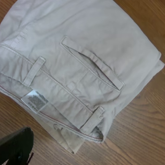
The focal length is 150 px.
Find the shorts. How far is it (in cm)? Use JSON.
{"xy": [72, 64], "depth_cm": 27.2}
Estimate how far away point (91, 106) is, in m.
0.270
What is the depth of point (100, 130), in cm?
26.5
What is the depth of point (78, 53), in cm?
27.6
